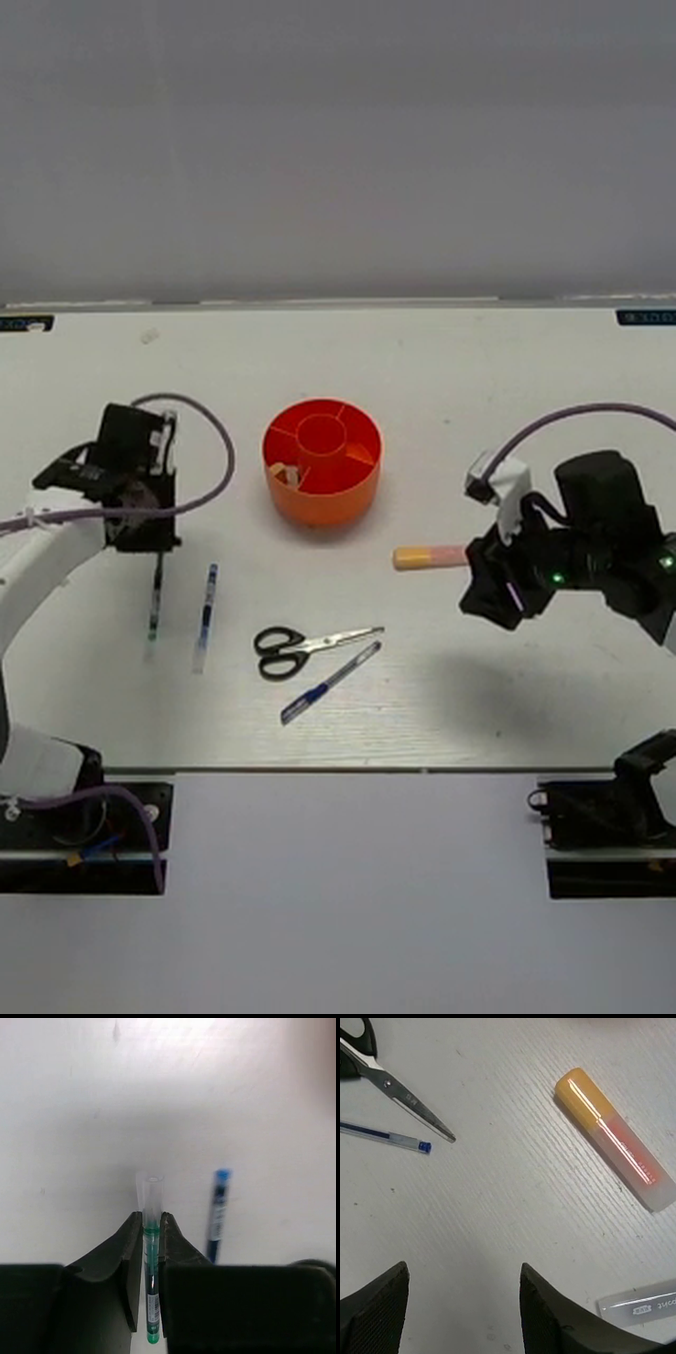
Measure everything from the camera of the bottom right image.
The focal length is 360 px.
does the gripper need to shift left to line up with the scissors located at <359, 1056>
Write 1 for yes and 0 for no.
1
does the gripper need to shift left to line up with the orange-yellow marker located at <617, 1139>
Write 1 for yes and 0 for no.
0
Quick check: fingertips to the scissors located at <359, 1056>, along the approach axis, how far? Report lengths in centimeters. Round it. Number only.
21
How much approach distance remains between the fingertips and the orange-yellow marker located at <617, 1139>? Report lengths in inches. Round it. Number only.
5
